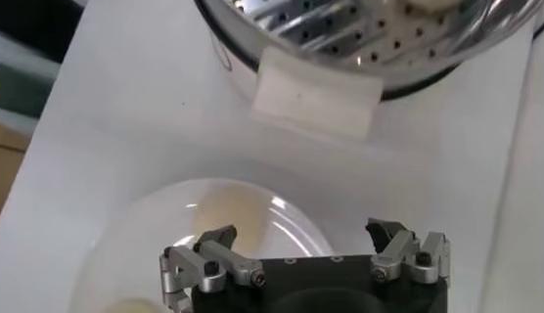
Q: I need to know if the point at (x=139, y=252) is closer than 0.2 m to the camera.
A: no
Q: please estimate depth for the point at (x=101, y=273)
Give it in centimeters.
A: about 38.0 cm
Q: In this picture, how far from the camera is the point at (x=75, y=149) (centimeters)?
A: about 39.7 cm
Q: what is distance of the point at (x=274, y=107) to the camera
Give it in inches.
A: about 8.9 in
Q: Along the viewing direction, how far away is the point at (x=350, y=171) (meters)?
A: about 0.421 m
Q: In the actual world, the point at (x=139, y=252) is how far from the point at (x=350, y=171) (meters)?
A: about 0.278 m
